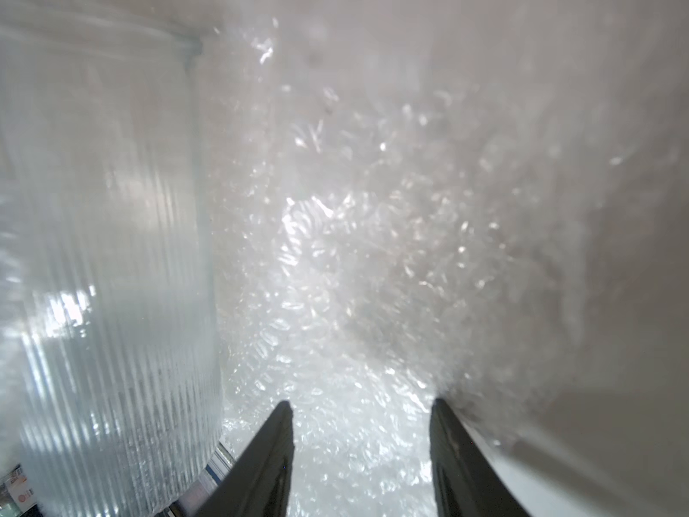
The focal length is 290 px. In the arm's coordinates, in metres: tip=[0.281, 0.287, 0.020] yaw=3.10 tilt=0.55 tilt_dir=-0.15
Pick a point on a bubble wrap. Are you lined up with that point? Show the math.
Bubble wrap: at (362, 269)
Where the gripper would land: (373, 389)
Error right in the image ≈ -0.005 m
Error up in the image ≈ 0.045 m
Image right, in the arm's axes = (cos(yaw), sin(yaw)) = (cos(3.10), sin(3.10)) = (-0.999, 0.042)
Image up, in the arm's axes = (-sin(yaw), cos(yaw)) = (-0.042, -0.999)
Move = error right · image right + error up · image up = -0.005 · (-0.999, 0.042) + 0.045 · (-0.042, -0.999) = (0.003, -0.045) m
New position = tip + move = (0.281, 0.287) + (0.003, -0.045) = (0.284, 0.242) m
Distance to move = √(0.003² + (-0.045)²) = 0.045 m
Lined up (within 0.02 m)? 0.045 ≥ 0.02, so no
